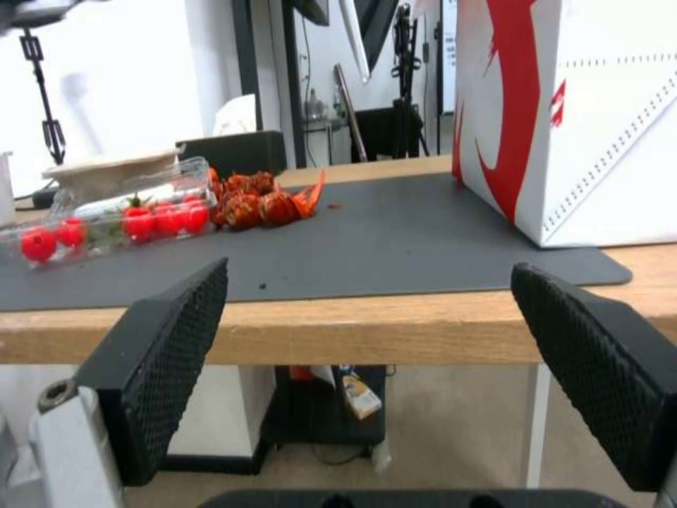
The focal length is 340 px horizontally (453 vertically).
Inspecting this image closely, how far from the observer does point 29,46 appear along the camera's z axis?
0.772 metres

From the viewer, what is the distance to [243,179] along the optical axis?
569 mm

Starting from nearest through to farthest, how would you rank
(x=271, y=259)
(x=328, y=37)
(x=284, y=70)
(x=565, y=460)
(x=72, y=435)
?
(x=72, y=435), (x=271, y=259), (x=565, y=460), (x=284, y=70), (x=328, y=37)

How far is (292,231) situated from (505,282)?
0.725 ft

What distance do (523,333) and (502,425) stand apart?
1231mm

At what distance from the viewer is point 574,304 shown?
91mm

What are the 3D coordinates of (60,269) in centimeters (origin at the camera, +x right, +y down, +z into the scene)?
(-28.4, 1.1, 34.5)

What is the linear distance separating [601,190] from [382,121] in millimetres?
2617

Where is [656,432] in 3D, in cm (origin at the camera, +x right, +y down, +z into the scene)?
(6.3, 2.7, 6.7)

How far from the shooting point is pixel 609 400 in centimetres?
7.8

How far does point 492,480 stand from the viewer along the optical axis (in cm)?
104.6

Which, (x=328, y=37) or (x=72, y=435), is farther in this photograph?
(x=328, y=37)

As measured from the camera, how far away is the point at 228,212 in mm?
390

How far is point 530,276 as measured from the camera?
10.9 cm

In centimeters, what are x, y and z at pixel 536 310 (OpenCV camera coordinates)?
(6.2, 1.3, 10.7)

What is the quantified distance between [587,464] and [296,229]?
113.9 cm

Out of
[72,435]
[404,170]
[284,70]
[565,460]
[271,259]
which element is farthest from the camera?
[284,70]

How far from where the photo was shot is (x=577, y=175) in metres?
0.230

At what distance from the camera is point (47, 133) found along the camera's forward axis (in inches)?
31.01

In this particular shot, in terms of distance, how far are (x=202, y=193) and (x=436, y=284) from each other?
0.356 meters

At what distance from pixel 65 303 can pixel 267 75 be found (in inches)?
38.60

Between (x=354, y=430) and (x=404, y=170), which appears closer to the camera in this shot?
(x=404, y=170)

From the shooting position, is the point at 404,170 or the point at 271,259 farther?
the point at 404,170
